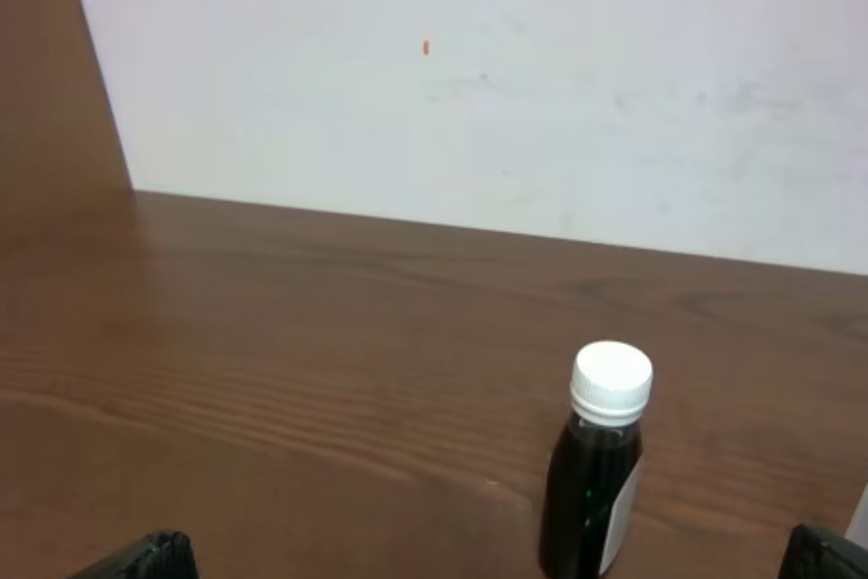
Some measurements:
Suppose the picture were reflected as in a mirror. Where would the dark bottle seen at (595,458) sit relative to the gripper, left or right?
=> Left
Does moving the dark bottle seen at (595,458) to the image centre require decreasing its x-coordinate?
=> Yes
